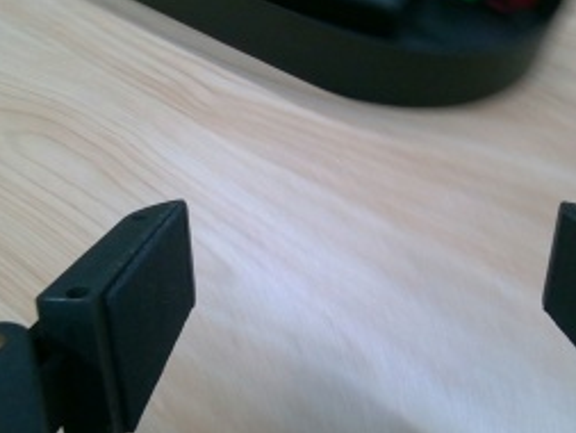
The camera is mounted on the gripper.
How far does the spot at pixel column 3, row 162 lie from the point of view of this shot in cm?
About 18.2 cm.

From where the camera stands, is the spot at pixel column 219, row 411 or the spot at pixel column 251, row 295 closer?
The spot at pixel column 219, row 411.

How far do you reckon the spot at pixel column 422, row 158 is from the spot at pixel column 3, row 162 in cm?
About 15.2 cm.

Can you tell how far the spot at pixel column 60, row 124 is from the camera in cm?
About 19.4 cm.

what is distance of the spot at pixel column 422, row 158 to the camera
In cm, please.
About 18.8 cm.

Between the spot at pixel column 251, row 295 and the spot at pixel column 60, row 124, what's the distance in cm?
About 10.4 cm.

